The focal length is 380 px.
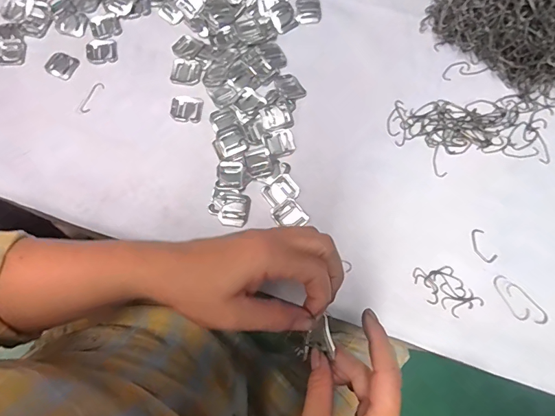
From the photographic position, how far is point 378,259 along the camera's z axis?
395 millimetres

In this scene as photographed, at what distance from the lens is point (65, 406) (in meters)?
0.21

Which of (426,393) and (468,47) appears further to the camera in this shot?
(426,393)

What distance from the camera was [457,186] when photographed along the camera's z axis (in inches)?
16.47

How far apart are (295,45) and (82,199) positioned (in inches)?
12.13

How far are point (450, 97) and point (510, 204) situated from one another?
13.9 centimetres

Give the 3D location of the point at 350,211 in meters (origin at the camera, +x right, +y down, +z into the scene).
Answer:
(0.078, 0.004, 0.409)

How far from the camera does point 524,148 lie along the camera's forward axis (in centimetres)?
43.0

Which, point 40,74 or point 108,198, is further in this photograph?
point 40,74

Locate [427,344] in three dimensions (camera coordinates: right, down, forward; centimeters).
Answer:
(14.7, 13.4, 37.4)

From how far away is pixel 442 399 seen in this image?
40.66 inches

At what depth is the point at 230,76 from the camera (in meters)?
0.46

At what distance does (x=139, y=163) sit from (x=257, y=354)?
28.5 centimetres

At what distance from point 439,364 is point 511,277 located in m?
0.75

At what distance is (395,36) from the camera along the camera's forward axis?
47.5 cm

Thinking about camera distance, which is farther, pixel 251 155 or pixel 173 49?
pixel 173 49

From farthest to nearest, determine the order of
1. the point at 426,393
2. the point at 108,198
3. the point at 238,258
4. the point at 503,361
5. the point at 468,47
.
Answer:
the point at 426,393, the point at 468,47, the point at 108,198, the point at 503,361, the point at 238,258

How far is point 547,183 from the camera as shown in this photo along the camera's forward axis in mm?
414

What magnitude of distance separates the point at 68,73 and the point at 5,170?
5.41 inches

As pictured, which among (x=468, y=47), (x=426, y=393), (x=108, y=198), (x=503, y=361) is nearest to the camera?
(x=503, y=361)

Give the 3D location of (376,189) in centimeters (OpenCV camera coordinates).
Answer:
(10.7, -2.1, 41.7)

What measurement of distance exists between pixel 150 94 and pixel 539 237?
17.98 inches

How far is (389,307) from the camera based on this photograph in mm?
383
